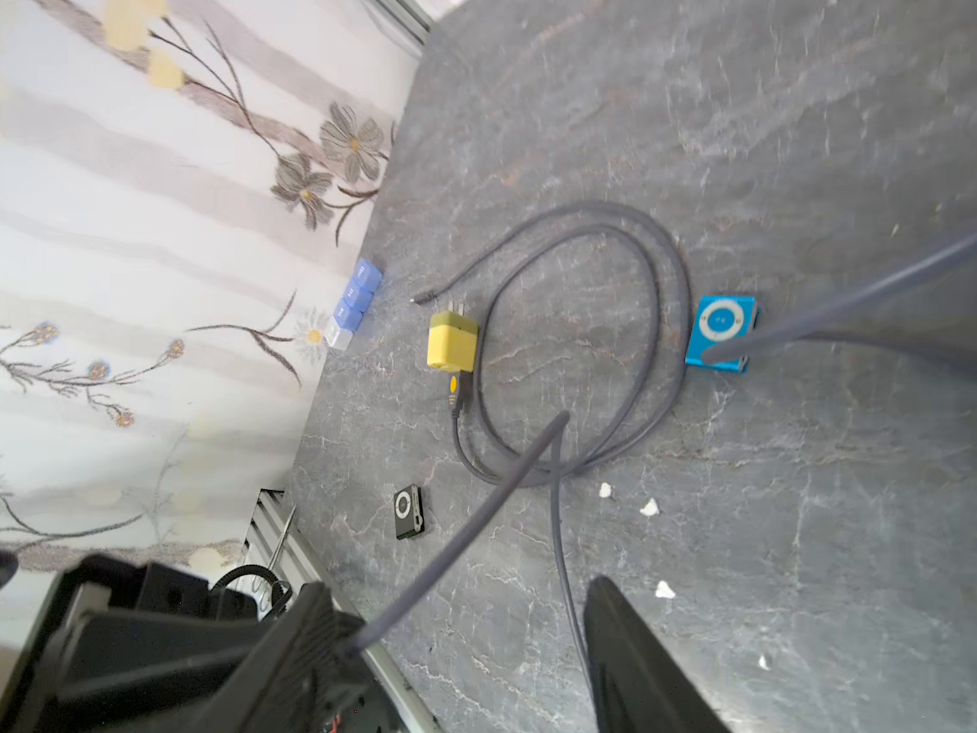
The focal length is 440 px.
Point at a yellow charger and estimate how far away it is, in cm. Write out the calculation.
Position in the image: (451, 329)
Edges: (449, 371), (455, 312)
Apparent size = sqrt((455 - 449)^2 + (371 - 312)^2) = 59 px
Real size: about 5.0 cm
Distance = focal length * real size / apparent size = 440 * 5.0 / 59 = 37.3 cm
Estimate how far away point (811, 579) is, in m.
0.202
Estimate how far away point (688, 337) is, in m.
0.270
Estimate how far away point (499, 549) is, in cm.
33.6
